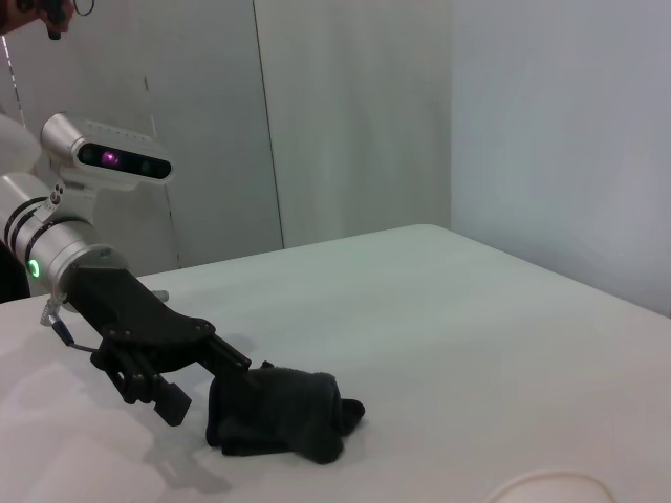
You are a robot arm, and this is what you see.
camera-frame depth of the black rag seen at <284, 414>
I'd estimate 0.42 metres.
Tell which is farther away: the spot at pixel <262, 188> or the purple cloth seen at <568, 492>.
I don't see a purple cloth.
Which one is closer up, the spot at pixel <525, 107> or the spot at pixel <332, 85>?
The closer one is the spot at pixel <525, 107>.
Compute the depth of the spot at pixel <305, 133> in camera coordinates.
About 1.65 metres.
